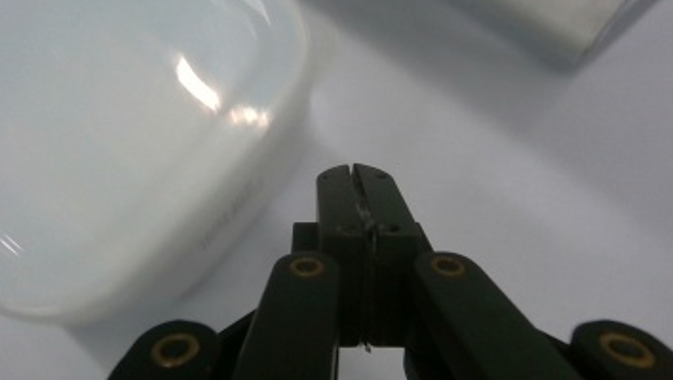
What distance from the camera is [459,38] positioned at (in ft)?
0.621

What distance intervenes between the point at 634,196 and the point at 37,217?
24.5 cm

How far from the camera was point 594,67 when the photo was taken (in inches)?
7.19

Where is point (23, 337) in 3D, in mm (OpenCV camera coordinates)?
(-121, 57, 155)

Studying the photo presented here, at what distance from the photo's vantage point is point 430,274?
0.071m

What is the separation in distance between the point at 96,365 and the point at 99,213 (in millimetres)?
59

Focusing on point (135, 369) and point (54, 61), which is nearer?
point (135, 369)

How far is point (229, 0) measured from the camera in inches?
7.71

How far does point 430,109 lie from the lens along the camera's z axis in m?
0.181

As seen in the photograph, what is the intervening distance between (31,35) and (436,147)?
20.0cm

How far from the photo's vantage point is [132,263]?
16.3 cm

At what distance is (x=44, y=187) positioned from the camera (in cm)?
17.1

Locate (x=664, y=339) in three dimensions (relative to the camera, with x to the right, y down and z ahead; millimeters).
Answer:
(119, 54, 157)

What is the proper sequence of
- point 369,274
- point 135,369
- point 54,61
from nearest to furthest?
point 135,369 < point 369,274 < point 54,61

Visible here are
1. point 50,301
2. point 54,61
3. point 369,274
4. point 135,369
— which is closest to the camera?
point 135,369

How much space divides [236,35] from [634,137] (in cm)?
17.9

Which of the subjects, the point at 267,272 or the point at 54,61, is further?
the point at 54,61

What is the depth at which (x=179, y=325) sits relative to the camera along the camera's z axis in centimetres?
6.0

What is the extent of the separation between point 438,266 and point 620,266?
12.7 centimetres

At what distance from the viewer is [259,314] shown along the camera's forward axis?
0.199 feet

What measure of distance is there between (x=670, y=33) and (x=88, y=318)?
27.3 cm

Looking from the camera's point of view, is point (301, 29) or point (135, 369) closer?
point (135, 369)

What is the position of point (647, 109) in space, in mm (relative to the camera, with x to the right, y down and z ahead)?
(131, -34, 178)
